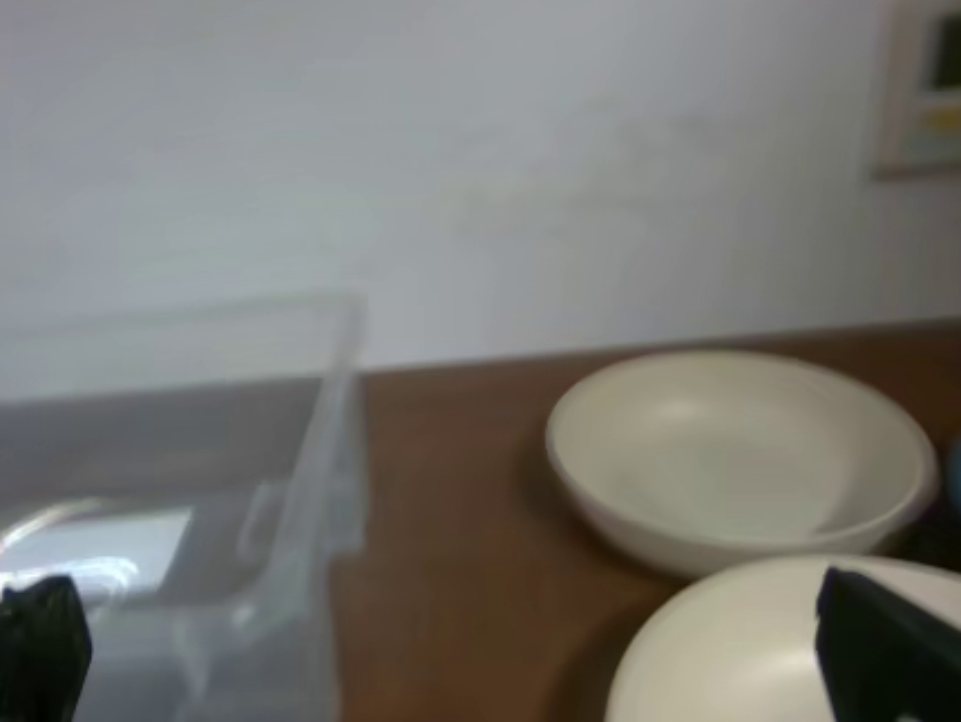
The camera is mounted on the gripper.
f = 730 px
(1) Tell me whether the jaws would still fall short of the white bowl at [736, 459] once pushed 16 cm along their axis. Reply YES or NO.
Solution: YES
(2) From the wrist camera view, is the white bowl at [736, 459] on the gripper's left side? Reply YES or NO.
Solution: NO
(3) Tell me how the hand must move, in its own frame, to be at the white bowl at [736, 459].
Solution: 19.2 cm right, 18.6 cm down, 32.2 cm forward
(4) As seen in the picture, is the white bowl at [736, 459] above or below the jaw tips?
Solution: above
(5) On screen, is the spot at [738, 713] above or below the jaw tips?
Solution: below
